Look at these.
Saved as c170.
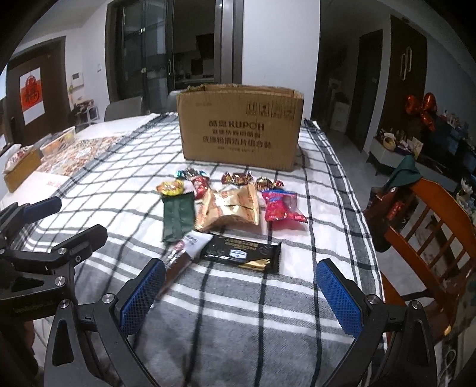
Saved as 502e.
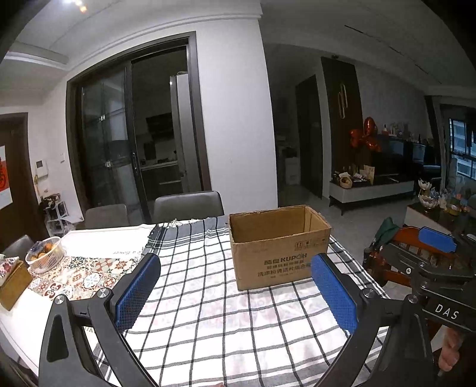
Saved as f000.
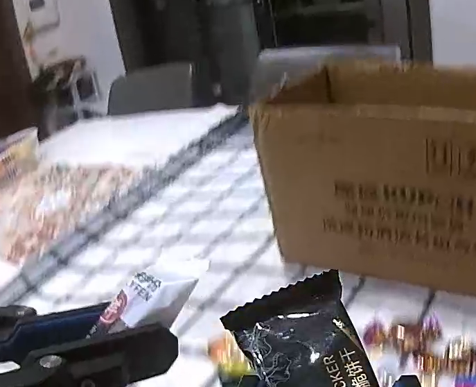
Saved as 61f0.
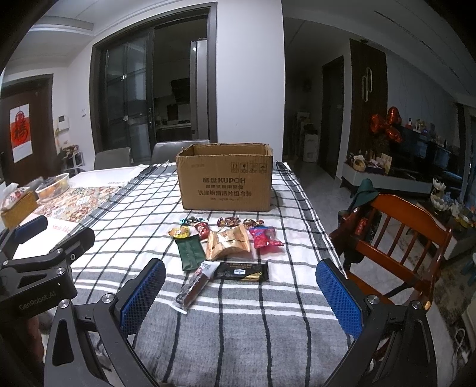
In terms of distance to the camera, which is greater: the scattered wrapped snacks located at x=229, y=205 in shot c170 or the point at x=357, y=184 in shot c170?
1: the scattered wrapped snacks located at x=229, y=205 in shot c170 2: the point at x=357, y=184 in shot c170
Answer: 2
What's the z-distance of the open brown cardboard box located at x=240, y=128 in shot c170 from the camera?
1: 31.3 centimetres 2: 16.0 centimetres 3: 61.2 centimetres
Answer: 1
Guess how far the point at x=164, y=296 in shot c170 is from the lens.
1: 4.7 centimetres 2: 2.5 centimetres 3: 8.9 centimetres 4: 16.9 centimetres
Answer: 4
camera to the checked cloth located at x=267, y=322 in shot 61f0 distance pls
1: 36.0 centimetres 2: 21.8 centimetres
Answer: 2
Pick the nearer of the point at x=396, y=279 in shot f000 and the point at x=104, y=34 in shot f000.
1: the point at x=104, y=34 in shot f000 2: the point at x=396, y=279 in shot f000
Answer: 2
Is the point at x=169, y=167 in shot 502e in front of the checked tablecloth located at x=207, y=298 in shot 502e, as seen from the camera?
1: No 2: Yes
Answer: 1
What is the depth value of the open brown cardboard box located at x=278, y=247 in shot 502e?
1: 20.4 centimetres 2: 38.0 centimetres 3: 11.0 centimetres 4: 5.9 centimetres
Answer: 2
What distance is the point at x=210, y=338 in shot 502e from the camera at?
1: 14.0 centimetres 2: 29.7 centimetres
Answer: 2
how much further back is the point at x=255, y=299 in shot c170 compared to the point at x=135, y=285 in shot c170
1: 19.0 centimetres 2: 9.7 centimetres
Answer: 2
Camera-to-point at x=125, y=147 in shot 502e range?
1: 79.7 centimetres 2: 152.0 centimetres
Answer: 2
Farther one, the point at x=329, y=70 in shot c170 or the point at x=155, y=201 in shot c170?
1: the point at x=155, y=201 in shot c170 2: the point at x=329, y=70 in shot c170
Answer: 2
